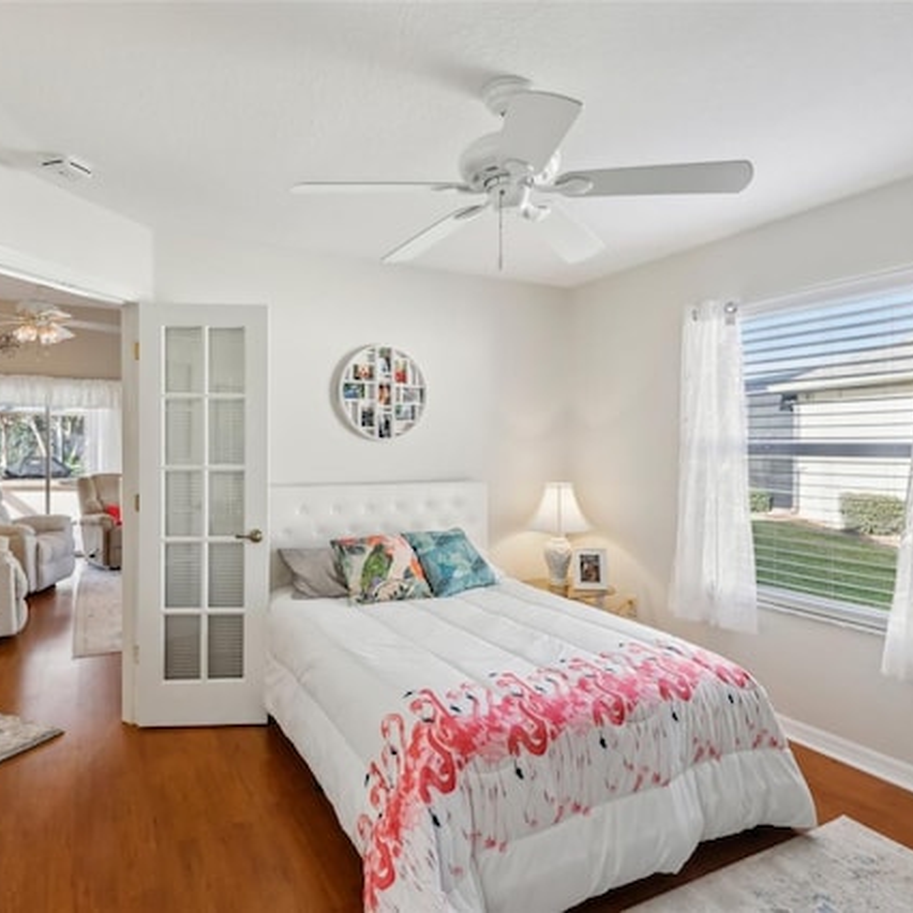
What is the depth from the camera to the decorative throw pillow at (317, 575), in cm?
331.4
